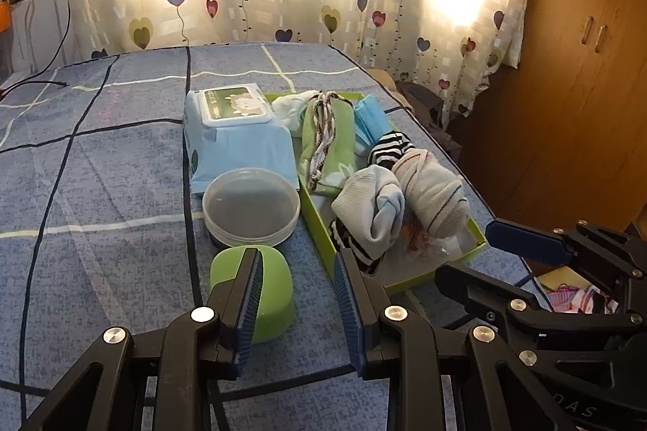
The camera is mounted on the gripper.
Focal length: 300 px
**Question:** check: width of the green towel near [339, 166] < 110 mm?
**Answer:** yes

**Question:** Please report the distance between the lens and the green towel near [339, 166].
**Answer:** 28.7 cm

